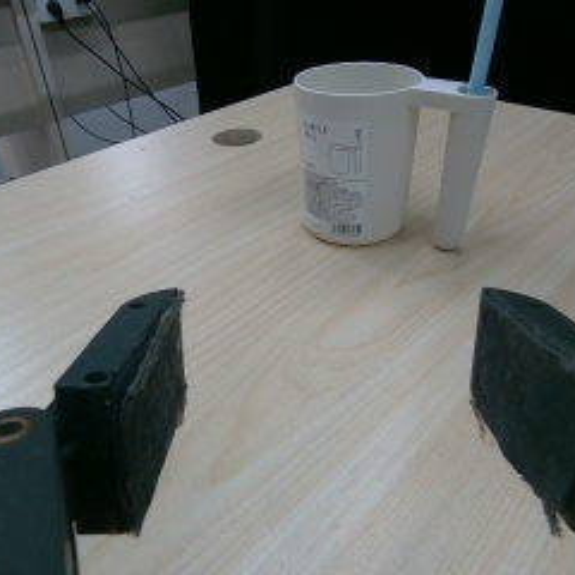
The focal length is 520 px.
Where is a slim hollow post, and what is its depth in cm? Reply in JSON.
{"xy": [458, 168], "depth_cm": 28.9}
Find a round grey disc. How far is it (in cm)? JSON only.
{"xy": [238, 137], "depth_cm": 50.6}
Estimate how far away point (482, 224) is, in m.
0.354
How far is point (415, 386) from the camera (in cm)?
23.7
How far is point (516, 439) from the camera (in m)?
0.088
